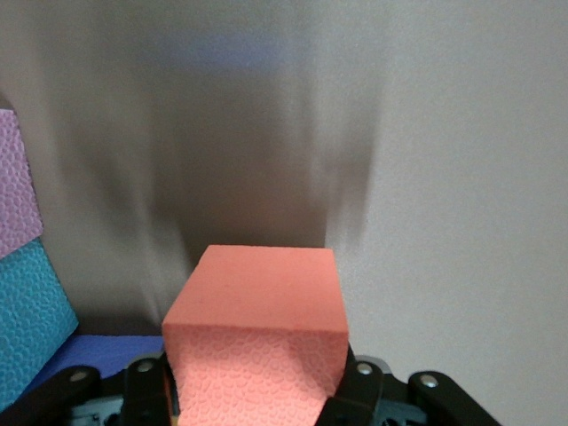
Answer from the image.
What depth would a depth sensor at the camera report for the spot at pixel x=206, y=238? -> That's 17.4 centimetres.
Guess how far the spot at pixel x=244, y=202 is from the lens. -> The spot at pixel x=244, y=202 sits about 16.7 centimetres away.
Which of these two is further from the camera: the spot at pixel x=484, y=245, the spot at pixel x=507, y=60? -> I'd go with the spot at pixel x=484, y=245.
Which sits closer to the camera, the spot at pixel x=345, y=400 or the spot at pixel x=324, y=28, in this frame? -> I'd say the spot at pixel x=345, y=400.
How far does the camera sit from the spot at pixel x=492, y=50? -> Roughly 14.2 centimetres from the viewpoint.
